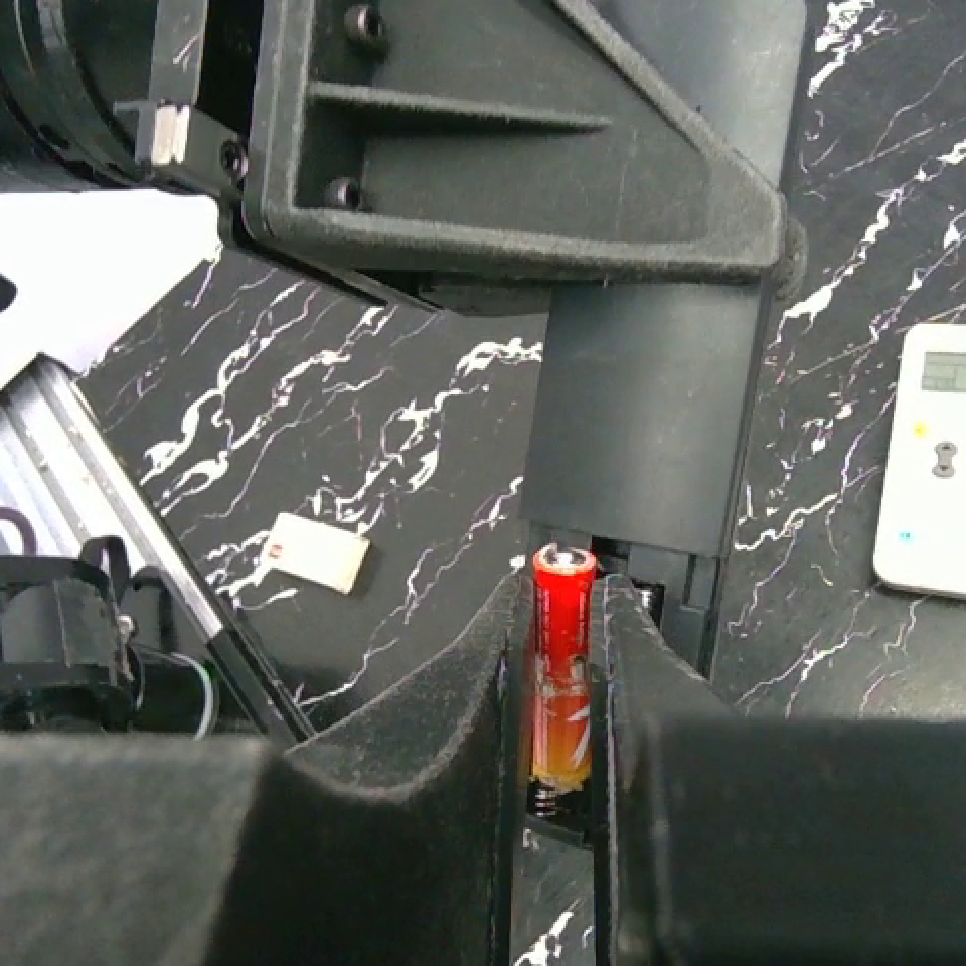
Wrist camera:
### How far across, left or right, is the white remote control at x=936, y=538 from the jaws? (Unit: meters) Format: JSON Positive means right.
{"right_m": 0.152}

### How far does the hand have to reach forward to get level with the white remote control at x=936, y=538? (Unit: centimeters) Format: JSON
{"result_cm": 14.3}

